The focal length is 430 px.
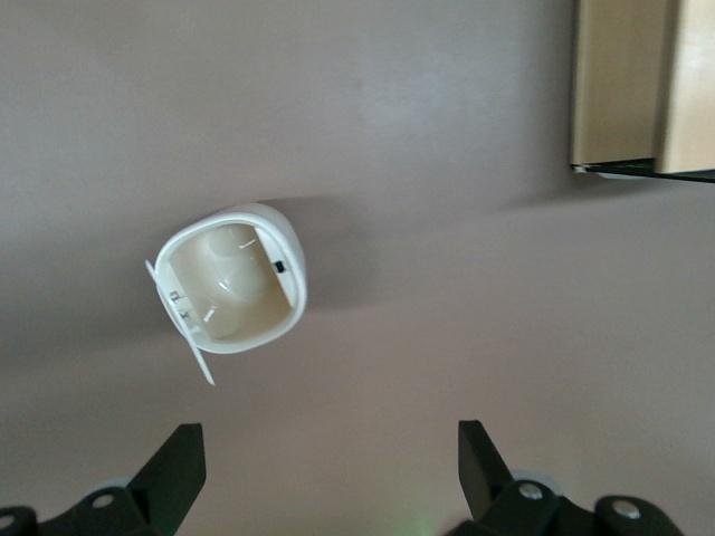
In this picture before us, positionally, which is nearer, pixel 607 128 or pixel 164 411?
pixel 607 128

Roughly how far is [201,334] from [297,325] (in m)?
0.168

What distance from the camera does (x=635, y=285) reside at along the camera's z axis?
595 millimetres

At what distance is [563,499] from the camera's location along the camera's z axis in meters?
0.097

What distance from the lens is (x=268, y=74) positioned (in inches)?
18.76

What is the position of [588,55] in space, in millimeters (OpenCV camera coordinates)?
(258, -244, 487)

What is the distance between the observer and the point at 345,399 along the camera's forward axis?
0.604 meters

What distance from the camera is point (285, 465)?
62.6 cm

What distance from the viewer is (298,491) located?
2.104ft

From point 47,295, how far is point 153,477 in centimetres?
53.5

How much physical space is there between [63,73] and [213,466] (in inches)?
20.88

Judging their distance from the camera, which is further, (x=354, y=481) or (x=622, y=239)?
(x=354, y=481)

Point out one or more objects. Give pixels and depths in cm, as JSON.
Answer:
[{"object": "trash can", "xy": [230, 292], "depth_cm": 52.2}]

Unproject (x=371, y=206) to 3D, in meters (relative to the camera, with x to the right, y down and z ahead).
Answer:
(0.011, -0.077, 0.530)

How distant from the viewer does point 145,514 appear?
103 millimetres

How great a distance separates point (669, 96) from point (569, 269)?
10.12 inches

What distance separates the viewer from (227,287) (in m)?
0.520

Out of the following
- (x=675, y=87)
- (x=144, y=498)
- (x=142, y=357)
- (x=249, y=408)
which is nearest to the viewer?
(x=144, y=498)
